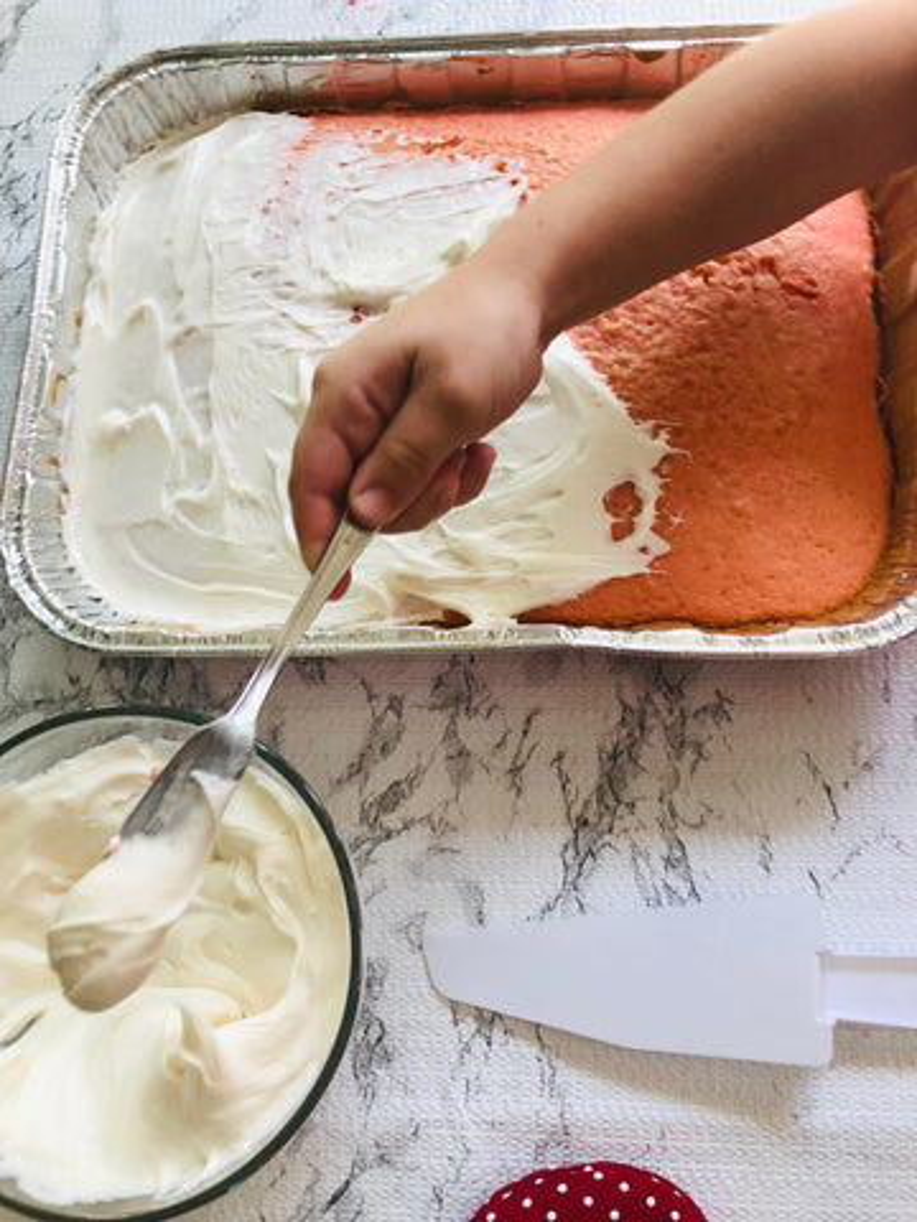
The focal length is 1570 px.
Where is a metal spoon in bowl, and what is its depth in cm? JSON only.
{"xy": [177, 823], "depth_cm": 44.8}
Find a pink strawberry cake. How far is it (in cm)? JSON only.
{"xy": [589, 464], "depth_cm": 53.4}
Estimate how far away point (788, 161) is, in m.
0.460
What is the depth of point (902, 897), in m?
0.520
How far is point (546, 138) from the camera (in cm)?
57.2
